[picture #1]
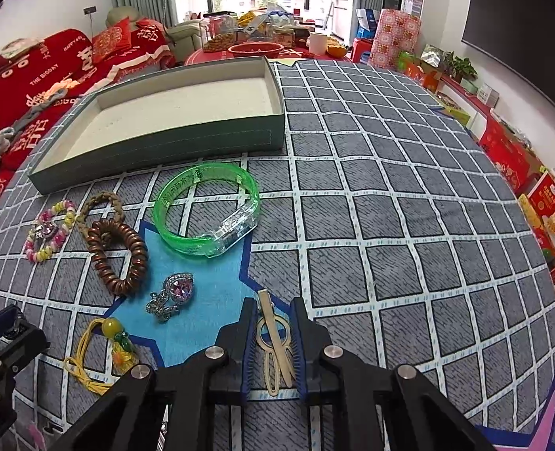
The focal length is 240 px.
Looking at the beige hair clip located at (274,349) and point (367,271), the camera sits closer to the beige hair clip located at (274,349).
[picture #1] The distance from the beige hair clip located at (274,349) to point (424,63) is 2598 mm.
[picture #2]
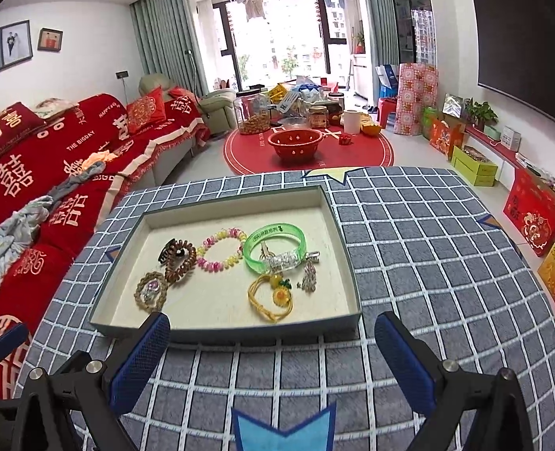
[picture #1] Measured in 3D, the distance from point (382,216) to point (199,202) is 133 mm.
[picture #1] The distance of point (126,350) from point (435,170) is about 290 mm.
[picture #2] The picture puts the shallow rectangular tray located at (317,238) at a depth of 308 mm.
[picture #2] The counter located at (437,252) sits 263 mm from the camera.
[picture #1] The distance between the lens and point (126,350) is 98 mm.
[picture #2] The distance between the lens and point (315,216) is 346 mm.
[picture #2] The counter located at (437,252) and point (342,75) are 4792 mm apart.
